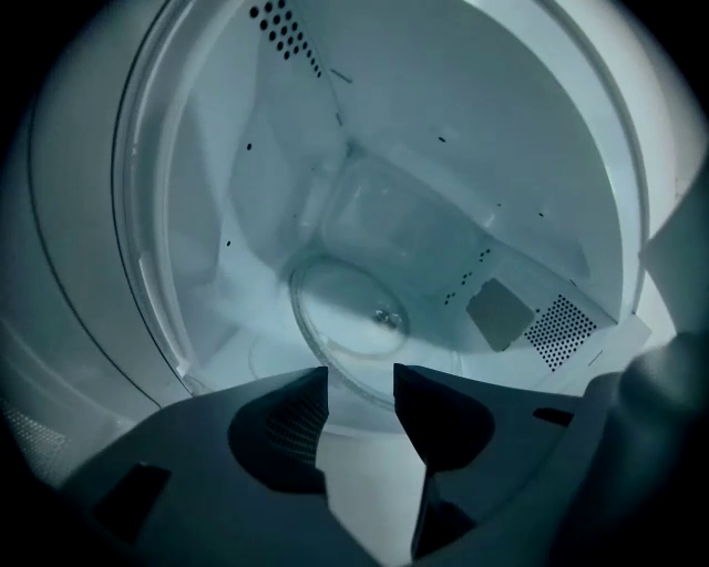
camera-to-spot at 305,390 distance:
2.6 inches
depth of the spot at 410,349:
8.2 inches
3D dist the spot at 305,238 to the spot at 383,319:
6.5 inches
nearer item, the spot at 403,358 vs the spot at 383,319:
the spot at 403,358
